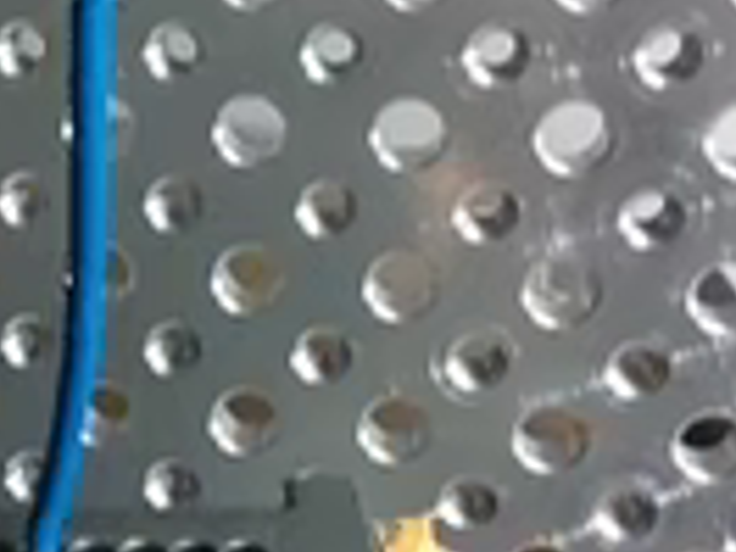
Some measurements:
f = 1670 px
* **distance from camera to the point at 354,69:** 21.7cm
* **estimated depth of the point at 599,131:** 21.9cm
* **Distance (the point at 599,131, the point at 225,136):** 4.7cm
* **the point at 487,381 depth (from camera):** 22.8cm
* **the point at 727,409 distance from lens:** 22.8cm
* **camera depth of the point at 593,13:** 21.5cm
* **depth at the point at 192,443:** 23.1cm
